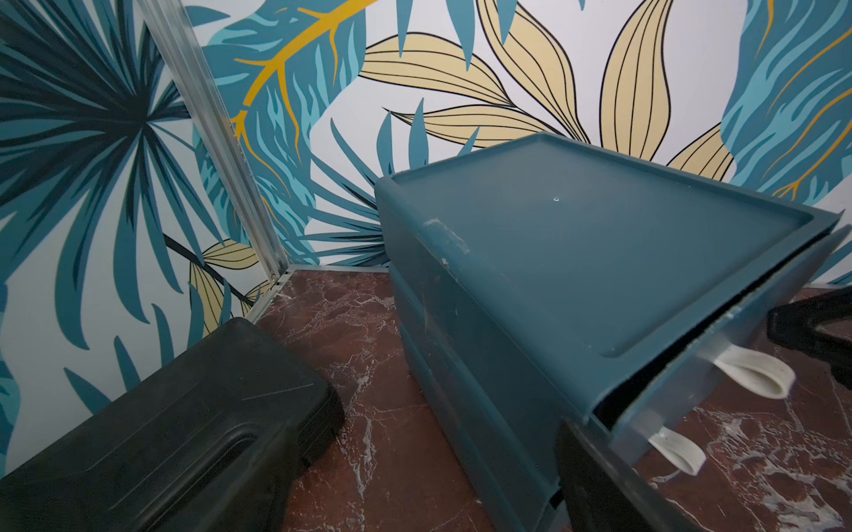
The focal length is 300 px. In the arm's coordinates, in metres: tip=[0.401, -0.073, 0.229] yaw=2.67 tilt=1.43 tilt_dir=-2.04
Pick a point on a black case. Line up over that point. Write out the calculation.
Black case: at (191, 457)
Where the gripper would land: (426, 433)
Offset right in the picture ~ -0.197 m
Offset up in the picture ~ 0.068 m, ignoring height (the point only appears below the landing spot because of the viewpoint)
Picture right, in the arm's axes = (cos(yaw), sin(yaw)) = (cos(2.67), sin(2.67)) = (-0.891, 0.454)
Picture up, in the arm's axes = (-sin(yaw), cos(yaw)) = (-0.454, -0.891)
Move = offset right * picture right + offset up * picture up = -0.197 * (-0.891, 0.454) + 0.068 * (-0.454, -0.891) = (0.145, -0.150) m
Goal = tip + move = (0.401, -0.073) + (0.145, -0.150) = (0.546, -0.223) m
Distance to move = sqrt(0.145**2 + (-0.150)**2) = 0.209 m
Already lined up (within 0.02 m)? 0.209 >= 0.02, so no
